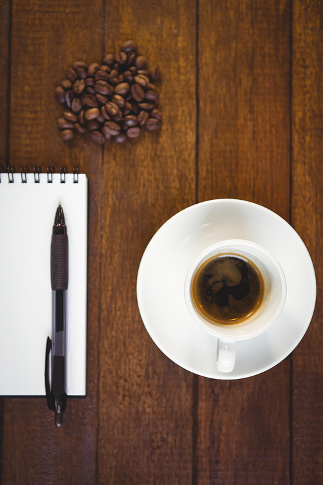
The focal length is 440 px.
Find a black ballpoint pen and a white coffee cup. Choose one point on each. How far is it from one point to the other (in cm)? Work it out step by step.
Black ballpoint pen: pixel (57, 319), depth ≈ 29.7 cm
White coffee cup: pixel (261, 312), depth ≈ 27.3 cm
Gap across the image ≈ 13.3 cm
Depth gap = 29.7 - 27.3 = 2.4 cm
Distance = √(gap across the image² + depth gap²) = √(13.3² + 2.4²) = 13.5 cm
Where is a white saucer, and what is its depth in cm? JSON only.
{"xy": [177, 264], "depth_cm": 28.5}
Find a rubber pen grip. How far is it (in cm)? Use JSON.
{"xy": [59, 262], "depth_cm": 29.6}
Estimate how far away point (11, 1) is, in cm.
31.1
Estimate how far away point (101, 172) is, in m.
0.31
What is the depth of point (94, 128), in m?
0.30
